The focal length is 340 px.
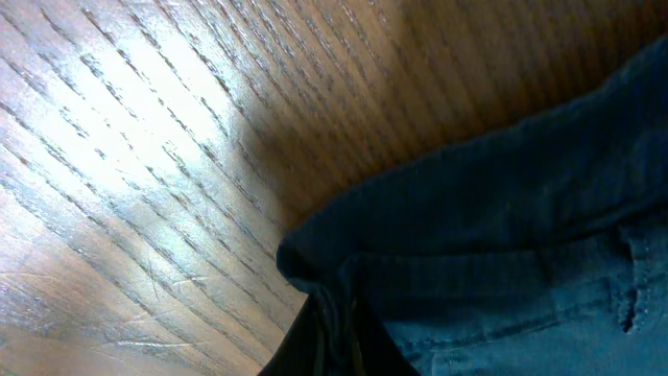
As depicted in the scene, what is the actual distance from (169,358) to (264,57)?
3.68 inches

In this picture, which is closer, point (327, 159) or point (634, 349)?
point (327, 159)

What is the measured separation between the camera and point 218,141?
73 mm

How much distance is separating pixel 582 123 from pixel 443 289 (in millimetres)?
54

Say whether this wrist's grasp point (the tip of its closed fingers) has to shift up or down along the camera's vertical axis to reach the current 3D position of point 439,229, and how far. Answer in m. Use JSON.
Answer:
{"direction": "up", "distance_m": 0.023}

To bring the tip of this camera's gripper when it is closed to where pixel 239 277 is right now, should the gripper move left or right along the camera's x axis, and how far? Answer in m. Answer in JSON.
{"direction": "left", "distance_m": 0.025}

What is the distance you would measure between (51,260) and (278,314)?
59mm

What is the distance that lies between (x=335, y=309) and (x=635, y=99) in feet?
0.272

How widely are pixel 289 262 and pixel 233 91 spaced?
43mm

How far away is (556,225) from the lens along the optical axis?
89 millimetres

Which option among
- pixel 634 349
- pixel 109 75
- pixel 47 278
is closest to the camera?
pixel 109 75

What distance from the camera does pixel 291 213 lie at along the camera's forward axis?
83mm

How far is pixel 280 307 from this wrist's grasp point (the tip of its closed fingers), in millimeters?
15

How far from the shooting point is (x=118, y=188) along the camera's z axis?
76mm

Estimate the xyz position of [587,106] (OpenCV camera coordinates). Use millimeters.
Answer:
(56, -19, 75)

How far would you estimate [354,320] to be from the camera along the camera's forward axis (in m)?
0.074

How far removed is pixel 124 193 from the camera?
7.7cm

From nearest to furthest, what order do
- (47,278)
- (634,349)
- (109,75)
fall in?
(109,75) < (47,278) < (634,349)

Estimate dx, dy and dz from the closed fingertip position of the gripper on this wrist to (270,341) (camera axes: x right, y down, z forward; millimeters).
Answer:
(-19, 13, 8)

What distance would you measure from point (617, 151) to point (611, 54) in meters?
0.023

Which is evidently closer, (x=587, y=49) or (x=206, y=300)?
(x=587, y=49)

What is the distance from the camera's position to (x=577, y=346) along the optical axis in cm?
11.1

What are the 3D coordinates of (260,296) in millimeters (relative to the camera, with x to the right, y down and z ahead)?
(-21, 30, 94)

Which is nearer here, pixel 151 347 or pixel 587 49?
pixel 587 49

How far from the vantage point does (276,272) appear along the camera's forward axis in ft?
0.298

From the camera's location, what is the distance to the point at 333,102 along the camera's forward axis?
0.235 feet

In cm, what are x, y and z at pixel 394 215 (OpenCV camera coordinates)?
(1.4, 0.6, 8.4)
